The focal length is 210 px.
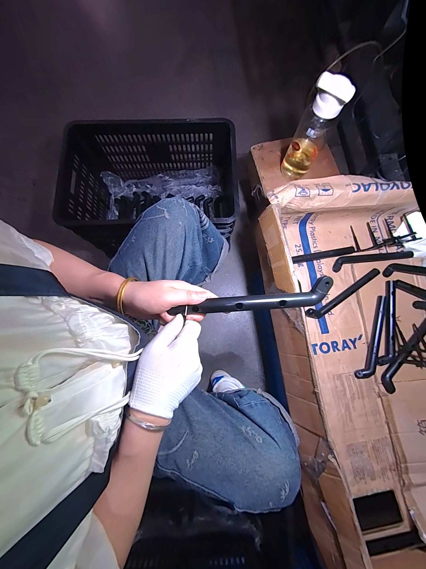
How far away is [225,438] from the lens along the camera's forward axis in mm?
386

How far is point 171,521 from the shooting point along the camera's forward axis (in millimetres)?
687

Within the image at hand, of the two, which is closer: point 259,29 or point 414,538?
point 414,538

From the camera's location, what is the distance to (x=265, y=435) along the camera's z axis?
1.289 feet

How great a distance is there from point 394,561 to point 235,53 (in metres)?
1.912

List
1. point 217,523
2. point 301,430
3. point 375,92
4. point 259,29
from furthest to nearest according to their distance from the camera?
point 259,29
point 375,92
point 217,523
point 301,430

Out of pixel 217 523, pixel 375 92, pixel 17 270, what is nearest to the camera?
pixel 17 270

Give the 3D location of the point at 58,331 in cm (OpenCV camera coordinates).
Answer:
(-14.3, 4.3, 19.4)

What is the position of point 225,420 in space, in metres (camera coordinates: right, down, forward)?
(0.026, 0.271, 0.417)

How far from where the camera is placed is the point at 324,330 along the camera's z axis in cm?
62.4

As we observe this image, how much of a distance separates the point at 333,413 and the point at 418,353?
11.20 inches

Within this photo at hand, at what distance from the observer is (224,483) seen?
350 mm

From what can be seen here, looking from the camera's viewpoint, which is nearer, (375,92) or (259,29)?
(375,92)

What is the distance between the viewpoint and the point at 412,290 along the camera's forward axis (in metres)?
0.613

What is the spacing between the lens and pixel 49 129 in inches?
42.52

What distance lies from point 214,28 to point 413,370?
156.4 centimetres

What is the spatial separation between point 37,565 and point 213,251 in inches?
22.65

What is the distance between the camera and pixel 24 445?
0.535 ft

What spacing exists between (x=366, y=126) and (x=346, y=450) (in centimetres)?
112.6

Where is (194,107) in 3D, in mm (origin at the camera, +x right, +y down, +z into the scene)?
(-114, -1072, 1273)

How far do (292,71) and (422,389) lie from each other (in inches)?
63.48

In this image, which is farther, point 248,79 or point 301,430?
point 248,79

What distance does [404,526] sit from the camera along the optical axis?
20.29 inches
